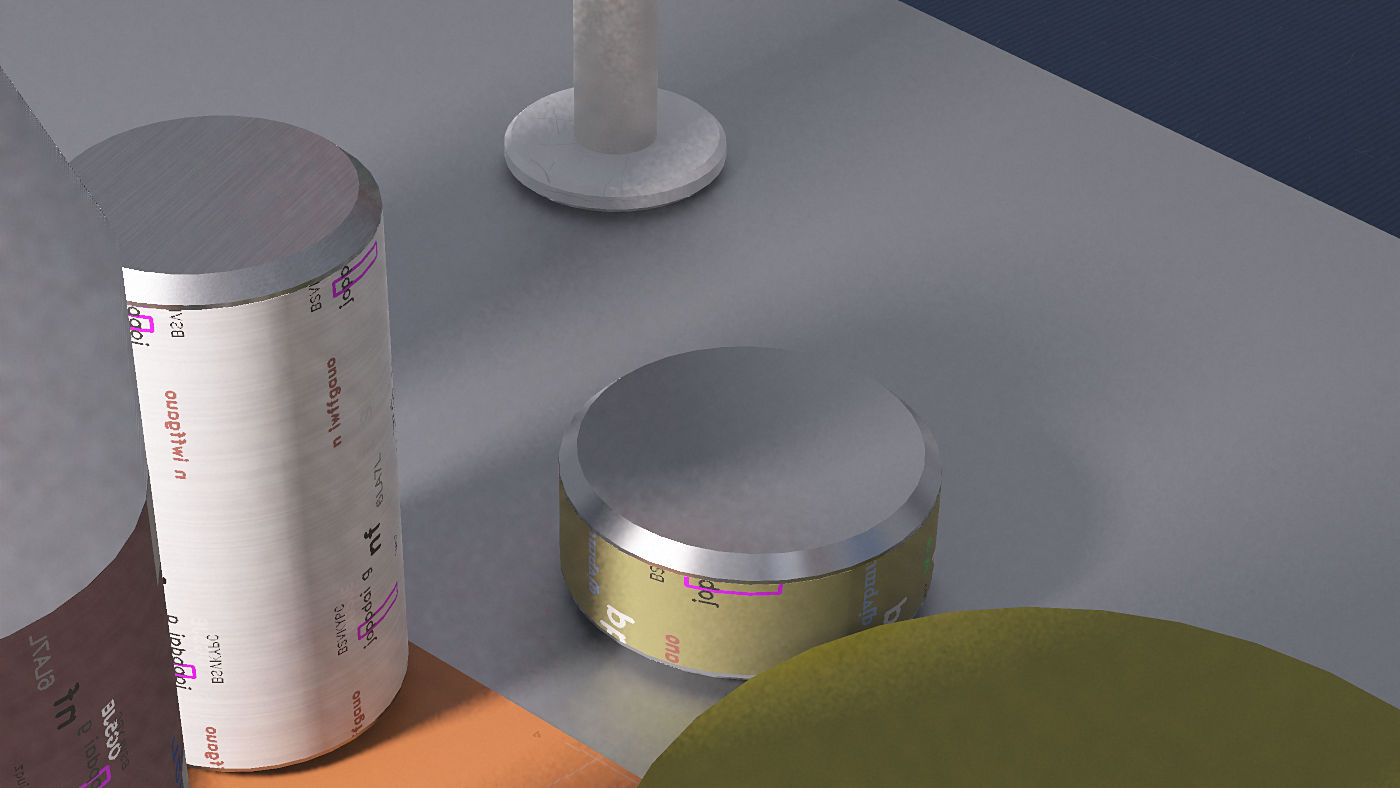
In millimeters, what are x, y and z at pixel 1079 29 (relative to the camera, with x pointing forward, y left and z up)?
(2795, -408, 392)

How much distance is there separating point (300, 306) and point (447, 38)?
34.2 cm

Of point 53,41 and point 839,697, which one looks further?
point 53,41

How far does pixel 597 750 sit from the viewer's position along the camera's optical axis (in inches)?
21.44

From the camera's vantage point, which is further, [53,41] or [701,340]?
[53,41]

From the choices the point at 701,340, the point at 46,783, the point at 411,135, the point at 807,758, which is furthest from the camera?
the point at 411,135

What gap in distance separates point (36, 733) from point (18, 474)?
42mm

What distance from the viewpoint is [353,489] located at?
50.6cm

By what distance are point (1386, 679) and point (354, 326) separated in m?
0.24

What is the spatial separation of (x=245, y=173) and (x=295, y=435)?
51 mm

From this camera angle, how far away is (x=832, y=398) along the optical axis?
1.934 ft

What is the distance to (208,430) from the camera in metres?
0.48

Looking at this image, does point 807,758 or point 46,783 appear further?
point 807,758

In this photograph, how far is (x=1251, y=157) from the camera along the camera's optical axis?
101.49 inches

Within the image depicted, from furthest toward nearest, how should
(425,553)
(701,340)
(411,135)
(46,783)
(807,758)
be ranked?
(411,135) → (701,340) → (425,553) → (807,758) → (46,783)

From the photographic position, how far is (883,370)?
0.66m

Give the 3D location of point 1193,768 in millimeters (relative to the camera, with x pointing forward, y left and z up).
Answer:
(534, -101, -77)

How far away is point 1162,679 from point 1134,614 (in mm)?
38

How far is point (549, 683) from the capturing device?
0.56 m

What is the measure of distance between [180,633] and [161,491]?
1.38 inches

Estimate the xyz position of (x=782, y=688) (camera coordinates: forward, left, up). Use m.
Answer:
(0.540, -0.017, -0.061)

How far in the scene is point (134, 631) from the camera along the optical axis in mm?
367

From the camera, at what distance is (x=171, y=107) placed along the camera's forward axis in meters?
0.76
